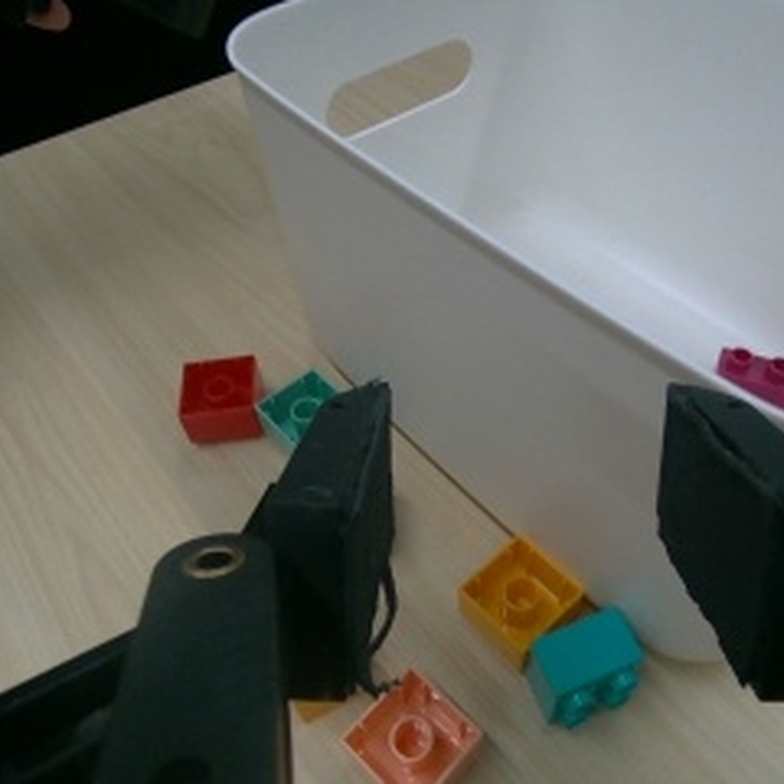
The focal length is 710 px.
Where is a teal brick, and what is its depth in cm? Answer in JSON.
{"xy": [586, 664], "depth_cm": 22.0}
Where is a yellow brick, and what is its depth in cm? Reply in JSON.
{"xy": [521, 596], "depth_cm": 25.3}
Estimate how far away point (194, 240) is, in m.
0.406
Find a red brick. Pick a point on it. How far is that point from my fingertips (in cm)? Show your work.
Where the fingertips would meet: at (521, 432), depth ≈ 11.2 cm
Red brick: at (220, 396), depth ≈ 30.6 cm
Forward = object depth - fingertip depth = 30.6 - 11.2 = 19.4 cm
Right of the fingertips ≈ -11.5 cm
Down from the fingertips ≈ -0.4 cm
Total distance = √(forward² + right² + down²) = √(19.4² + (-11.5)² + (-0.4)²) = 22.6 cm
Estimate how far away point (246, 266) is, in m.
0.391
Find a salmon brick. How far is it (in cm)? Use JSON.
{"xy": [416, 733], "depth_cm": 21.9}
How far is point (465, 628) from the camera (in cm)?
25.9
